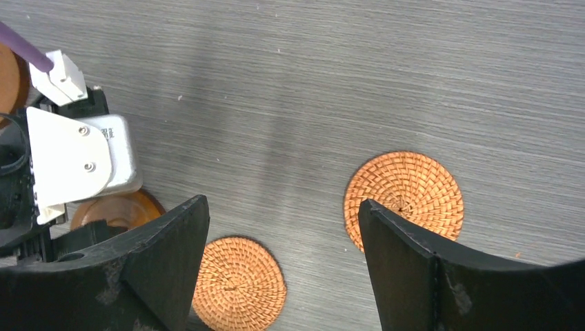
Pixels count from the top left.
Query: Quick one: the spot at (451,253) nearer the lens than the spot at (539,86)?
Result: yes
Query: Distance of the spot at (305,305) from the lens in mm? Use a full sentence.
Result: Looking through the camera, the spot at (305,305) is about 290 millimetres away.
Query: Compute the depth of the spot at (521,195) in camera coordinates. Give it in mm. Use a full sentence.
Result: In camera coordinates, the spot at (521,195) has a depth of 267 millimetres.
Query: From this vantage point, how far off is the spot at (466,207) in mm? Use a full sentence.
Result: In camera coordinates, the spot at (466,207) has a depth of 273 millimetres.
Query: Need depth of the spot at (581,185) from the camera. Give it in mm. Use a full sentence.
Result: The distance from the camera to the spot at (581,185) comes out to 261 millimetres.
